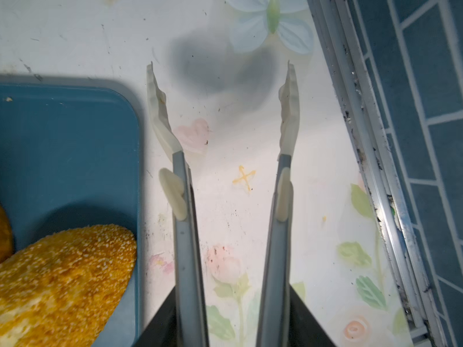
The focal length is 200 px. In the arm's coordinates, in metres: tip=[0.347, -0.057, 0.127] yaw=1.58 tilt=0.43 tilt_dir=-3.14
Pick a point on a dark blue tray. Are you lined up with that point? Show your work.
Dark blue tray: pixel (46, 148)
Where the gripper would land: (226, 228)
Error right in the image ≈ -0.176 m
Error up in the image ≈ 0.078 m
Image right, in the arm's axes = (cos(yaw), sin(yaw)) = (cos(1.58), sin(1.58)) = (-0.009, 1.000)
Image up, in the arm's axes = (-sin(yaw), cos(yaw)) = (-1.000, -0.009)
Move = error right * image right + error up * image up = -0.176 * (-0.009, 1.000) + 0.078 * (-1.000, -0.009) = (-0.076, -0.177) m
Target = tip + move = (0.347, -0.057) + (-0.076, -0.177) = (0.271, -0.234) m
Length of the move = sqrt((-0.076)^2 + (-0.177)^2) = 0.193 m
Lined up (within 0.02 m)? 0.193 >= 0.02, so no
